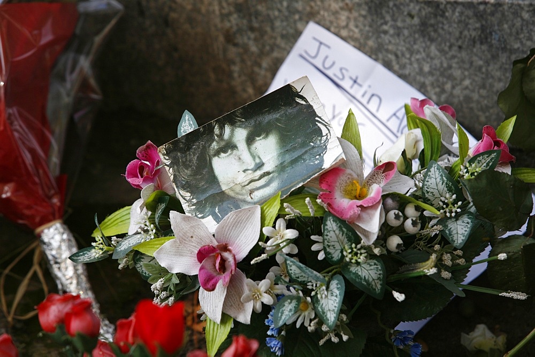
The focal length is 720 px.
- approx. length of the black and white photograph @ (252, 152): 14.8cm.
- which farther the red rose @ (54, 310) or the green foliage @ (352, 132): The green foliage.
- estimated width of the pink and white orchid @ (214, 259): 8.8cm.
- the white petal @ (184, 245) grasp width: 3.7cm.
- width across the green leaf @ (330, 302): 2.4cm.
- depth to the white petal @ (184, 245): 60.3cm.
